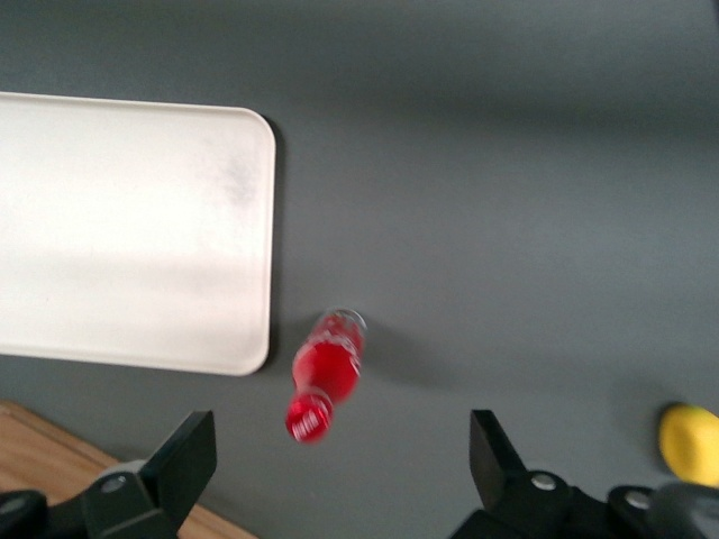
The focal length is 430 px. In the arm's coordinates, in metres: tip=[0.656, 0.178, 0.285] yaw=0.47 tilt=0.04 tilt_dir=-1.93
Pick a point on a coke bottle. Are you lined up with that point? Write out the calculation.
Coke bottle: pixel (322, 378)
Going straight down, the gripper lands at: (365, 278)
Offset right in the picture ≈ -0.025 m
Offset up in the picture ≈ -0.045 m
Picture right, in the arm's axes = (cos(yaw), sin(yaw)) = (cos(0.47), sin(0.47)) = (0.892, 0.453)
Picture up, in the arm's axes = (-sin(yaw), cos(yaw)) = (-0.453, 0.892)
Move = offset right * picture right + offset up * picture up = -0.025 * (0.892, 0.453) + (-0.045) * (-0.453, 0.892) = (-0.002, -0.051) m
New position = tip + move = (0.656, 0.178) + (-0.002, -0.051) = (0.654, 0.127) m
Length of the move = sqrt((-0.002)^2 + (-0.051)^2) = 0.051 m
Lined up (within 0.02 m)? 0.051 >= 0.02, so no
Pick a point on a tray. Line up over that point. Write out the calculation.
Tray: pixel (135, 229)
Going straight down, the gripper lands at: (365, 278)
Offset right in the picture ≈ -0.235 m
Offset up in the picture ≈ 0.053 m
Picture right, in the arm's axes = (cos(yaw), sin(yaw)) = (cos(0.47), sin(0.47)) = (0.892, 0.453)
Picture up, in the arm's axes = (-sin(yaw), cos(yaw)) = (-0.453, 0.892)
Move = offset right * picture right + offset up * picture up = -0.235 * (0.892, 0.453) + 0.053 * (-0.453, 0.892) = (-0.234, -0.059) m
New position = tip + move = (0.656, 0.178) + (-0.234, -0.059) = (0.422, 0.119) m
Length of the move = sqrt((-0.234)^2 + (-0.059)^2) = 0.241 m
Lined up to begin with (within 0.02 m)? 0.241 >= 0.02, so no
